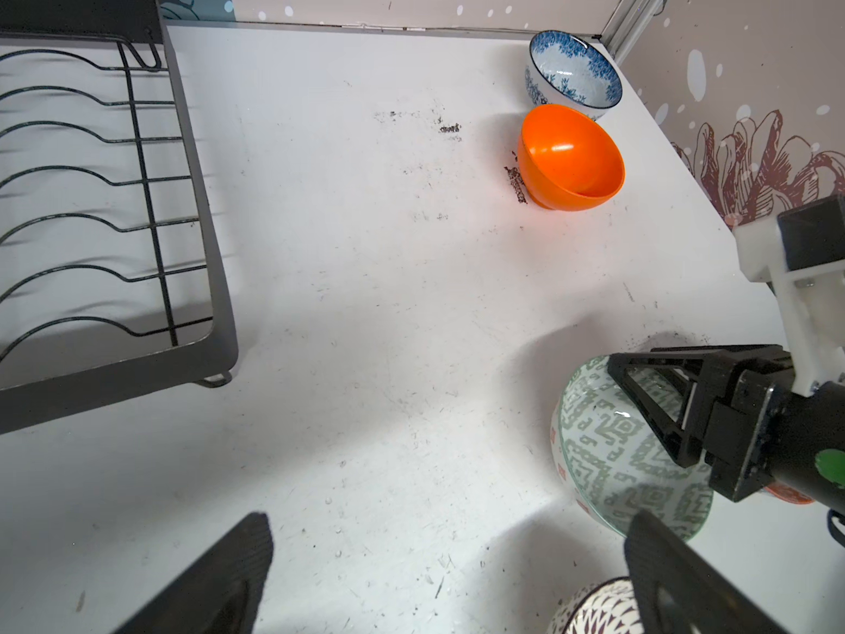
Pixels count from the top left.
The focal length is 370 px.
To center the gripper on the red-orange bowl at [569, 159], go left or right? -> From what I can see, right.
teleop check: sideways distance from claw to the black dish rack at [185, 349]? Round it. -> Approximately 13cm left.
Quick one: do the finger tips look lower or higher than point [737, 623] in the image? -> In the image, the finger tips appear higher than point [737, 623].
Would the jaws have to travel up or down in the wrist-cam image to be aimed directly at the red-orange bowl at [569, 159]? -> I'd say up.
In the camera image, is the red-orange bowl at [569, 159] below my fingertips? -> No.
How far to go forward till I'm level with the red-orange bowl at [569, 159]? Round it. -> About 36cm, forward only.
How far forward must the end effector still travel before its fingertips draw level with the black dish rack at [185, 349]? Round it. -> It's 9cm.
